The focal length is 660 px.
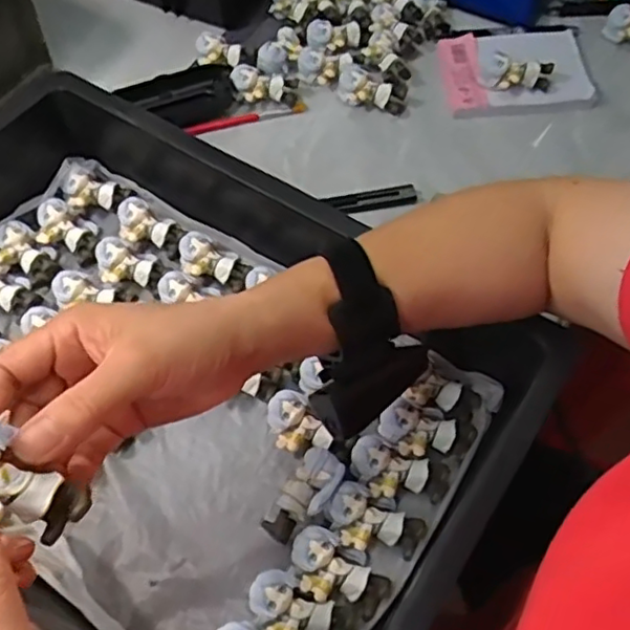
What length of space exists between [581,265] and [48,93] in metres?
0.395

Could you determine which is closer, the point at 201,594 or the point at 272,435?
the point at 201,594

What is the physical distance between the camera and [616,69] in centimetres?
52.0

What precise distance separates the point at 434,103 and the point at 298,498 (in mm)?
342

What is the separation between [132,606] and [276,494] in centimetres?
10.5

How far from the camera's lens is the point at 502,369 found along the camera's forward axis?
428 mm

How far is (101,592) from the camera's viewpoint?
0.393 m

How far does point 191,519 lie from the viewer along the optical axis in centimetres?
41.5

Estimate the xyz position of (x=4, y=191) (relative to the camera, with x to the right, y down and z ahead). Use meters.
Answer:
(-0.238, -0.095, 0.517)

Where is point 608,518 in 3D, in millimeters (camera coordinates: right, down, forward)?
(121, 84, 264)

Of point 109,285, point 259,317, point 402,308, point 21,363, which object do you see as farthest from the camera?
point 109,285

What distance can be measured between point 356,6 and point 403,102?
3.96 inches

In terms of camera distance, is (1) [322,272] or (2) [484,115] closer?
(1) [322,272]

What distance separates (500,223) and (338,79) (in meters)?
0.272

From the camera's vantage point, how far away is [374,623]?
0.372 metres

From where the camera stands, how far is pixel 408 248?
0.343m

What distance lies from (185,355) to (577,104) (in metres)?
0.399

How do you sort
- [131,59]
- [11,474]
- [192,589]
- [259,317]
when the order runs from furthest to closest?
[131,59]
[192,589]
[259,317]
[11,474]

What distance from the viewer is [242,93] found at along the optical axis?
571 millimetres

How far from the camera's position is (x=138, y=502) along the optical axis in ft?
1.382

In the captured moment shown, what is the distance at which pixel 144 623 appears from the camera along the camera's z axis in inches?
15.19

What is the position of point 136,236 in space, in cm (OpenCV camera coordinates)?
(-13.4, -5.9, 50.4)

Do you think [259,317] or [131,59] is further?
[131,59]
